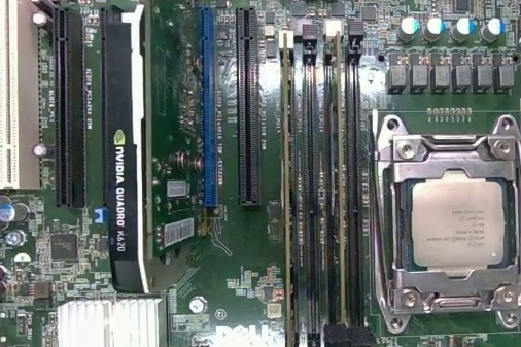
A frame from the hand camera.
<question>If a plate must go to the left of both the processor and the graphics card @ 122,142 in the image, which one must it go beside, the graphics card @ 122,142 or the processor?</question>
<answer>The graphics card.</answer>
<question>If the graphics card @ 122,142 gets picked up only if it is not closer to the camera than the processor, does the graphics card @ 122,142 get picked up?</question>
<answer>No.</answer>
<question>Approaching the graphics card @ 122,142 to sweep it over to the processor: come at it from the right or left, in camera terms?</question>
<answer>Left.</answer>
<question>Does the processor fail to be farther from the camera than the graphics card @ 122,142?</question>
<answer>No.</answer>
